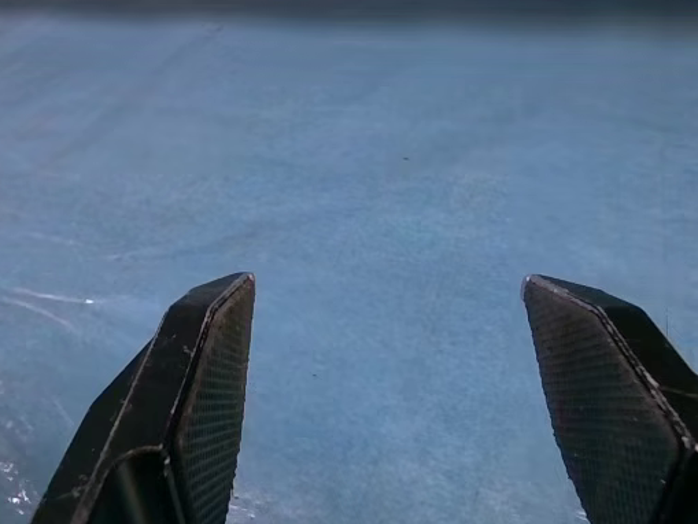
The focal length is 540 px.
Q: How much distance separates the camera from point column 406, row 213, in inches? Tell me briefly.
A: Point column 406, row 213 has a depth from the camera of 8.6 inches.
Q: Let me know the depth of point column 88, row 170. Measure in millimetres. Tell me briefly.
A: Point column 88, row 170 sits 265 millimetres from the camera.
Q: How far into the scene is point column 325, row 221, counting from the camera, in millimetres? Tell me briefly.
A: The estimated depth of point column 325, row 221 from the camera is 220 millimetres.
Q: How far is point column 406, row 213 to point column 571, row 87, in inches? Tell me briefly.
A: The 3D distance between point column 406, row 213 and point column 571, row 87 comes to 4.9 inches.
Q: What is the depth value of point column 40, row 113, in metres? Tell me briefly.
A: Seen from the camera, point column 40, row 113 lies at a depth of 0.319 metres.
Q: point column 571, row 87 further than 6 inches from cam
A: Yes
